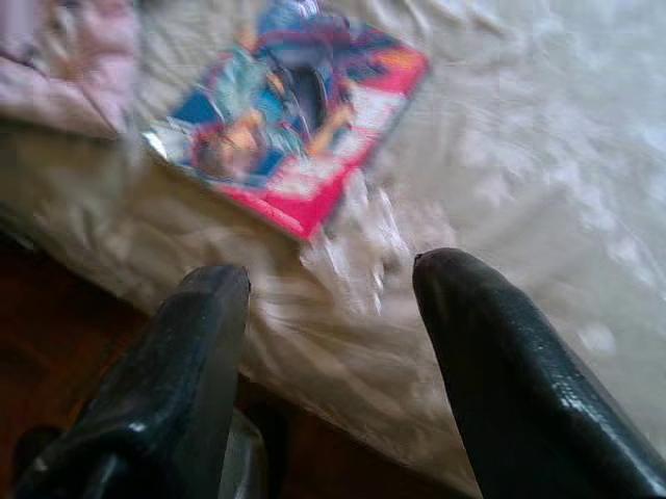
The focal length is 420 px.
(1) Along the viewing direction, how far away is the point at (568, 95)?
Solution: around 15.3 inches
(2) What's the camera depth reading for the point at (439, 448)?
Solution: around 12.8 inches
(3) Please tell me the depth of the point at (455, 310) as seen from the camera.
Solution: around 3.2 inches
(4) What's the distance from my viewpoint to the point at (357, 138)?
Solution: around 13.6 inches
(5) Depth of the point at (566, 134) from the viewer?
Solution: around 14.6 inches
